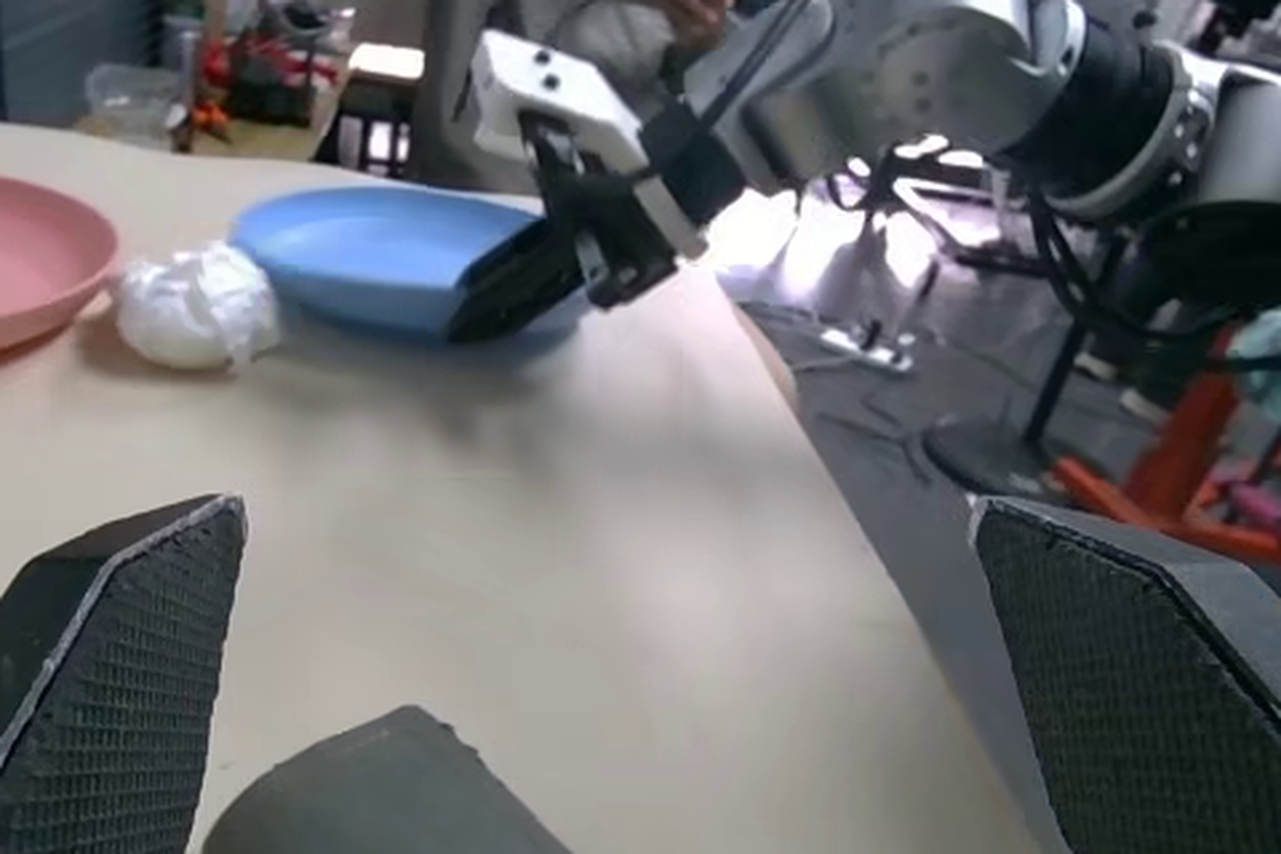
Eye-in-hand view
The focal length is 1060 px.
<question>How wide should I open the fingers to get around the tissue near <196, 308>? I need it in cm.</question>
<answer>6.2 centimetres.</answer>
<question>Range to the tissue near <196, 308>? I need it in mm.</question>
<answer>409 millimetres.</answer>
